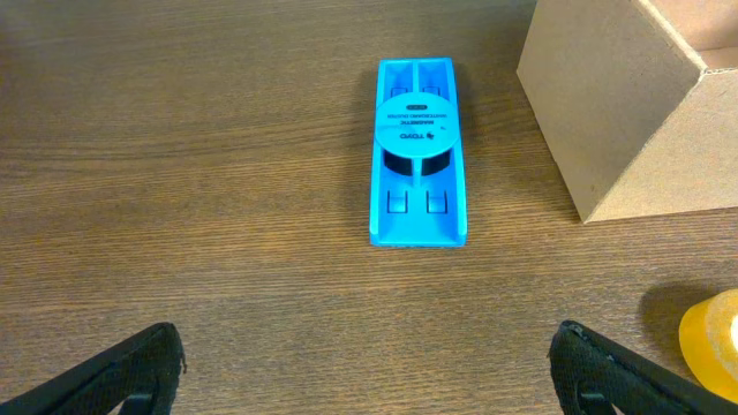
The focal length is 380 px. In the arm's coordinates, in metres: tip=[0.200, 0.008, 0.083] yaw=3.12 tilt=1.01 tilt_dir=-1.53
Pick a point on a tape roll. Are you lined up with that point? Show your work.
Tape roll: at (708, 327)
Going straight down, the gripper lands at: (386, 386)
Offset right in the image ≈ 0.142 m
Offset up in the image ≈ 0.020 m
Image right, in the arm's axes = (cos(yaw), sin(yaw)) = (cos(3.12), sin(3.12)) = (-1.000, 0.022)
Image up, in the arm's axes = (-sin(yaw), cos(yaw)) = (-0.022, -1.000)
Move = offset right × image right + offset up × image up = 0.142 × (-1.000, 0.022) + 0.020 × (-0.022, -1.000) = (-0.142, -0.017) m
Target = tip + move = (0.200, 0.008) + (-0.142, -0.017) = (0.058, -0.009) m
Distance to move = √((-0.142)² + (-0.017)²) = 0.143 m
Lined up (within 0.02 m)? 0.143 ≥ 0.02, so no
